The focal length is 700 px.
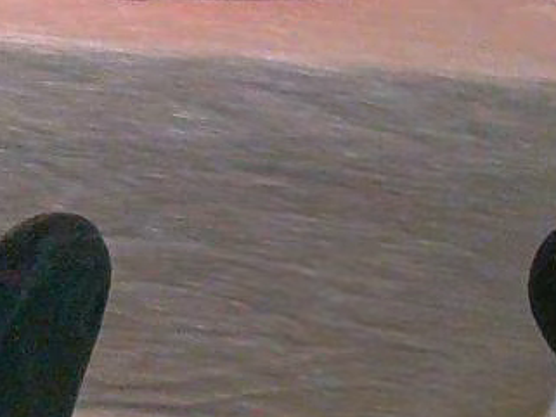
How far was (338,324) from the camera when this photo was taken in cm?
28.4

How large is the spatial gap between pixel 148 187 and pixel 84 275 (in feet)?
0.55

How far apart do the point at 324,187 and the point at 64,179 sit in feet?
0.32

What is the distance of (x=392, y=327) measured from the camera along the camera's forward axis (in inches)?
11.07

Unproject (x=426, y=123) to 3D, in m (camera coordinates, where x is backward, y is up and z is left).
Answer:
(-0.234, 0.028, -0.049)

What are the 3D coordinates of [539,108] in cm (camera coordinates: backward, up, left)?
(-22.5, 3.2, -8.4)

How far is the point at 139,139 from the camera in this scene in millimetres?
248

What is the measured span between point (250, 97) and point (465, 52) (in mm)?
77

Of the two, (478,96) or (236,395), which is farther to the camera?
(236,395)

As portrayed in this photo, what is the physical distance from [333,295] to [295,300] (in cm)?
1.5

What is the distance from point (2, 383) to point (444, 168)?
19.5cm

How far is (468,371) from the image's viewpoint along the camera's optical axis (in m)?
0.29

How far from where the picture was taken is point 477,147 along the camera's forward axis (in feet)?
0.77

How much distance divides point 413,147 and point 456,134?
0.01 metres

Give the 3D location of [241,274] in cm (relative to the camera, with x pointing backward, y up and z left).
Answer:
(-27.5, -2.6, 1.4)

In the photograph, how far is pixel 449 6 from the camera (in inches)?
12.62

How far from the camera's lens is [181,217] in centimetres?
26.3

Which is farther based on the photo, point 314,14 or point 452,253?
point 314,14

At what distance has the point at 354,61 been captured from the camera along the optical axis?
23.3 cm

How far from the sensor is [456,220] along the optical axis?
249 millimetres

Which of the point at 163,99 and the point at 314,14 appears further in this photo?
the point at 314,14

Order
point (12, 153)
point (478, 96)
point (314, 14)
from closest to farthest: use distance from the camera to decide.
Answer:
point (478, 96) < point (12, 153) < point (314, 14)

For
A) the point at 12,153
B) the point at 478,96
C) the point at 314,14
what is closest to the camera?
the point at 478,96
